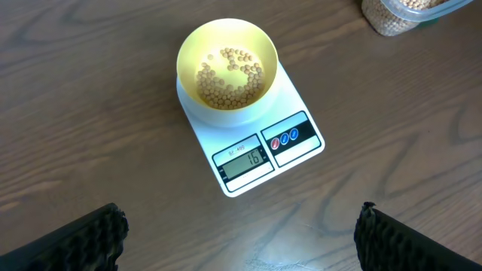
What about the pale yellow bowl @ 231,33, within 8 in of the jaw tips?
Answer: Nope
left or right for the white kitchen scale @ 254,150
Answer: Right
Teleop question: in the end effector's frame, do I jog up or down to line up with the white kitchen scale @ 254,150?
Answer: Down
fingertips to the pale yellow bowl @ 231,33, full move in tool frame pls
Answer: 1.4 cm left, 5.2 cm up and 26.7 cm forward
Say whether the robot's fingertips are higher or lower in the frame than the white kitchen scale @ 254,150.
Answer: Lower
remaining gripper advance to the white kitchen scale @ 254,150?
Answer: Approximately 21.3 cm
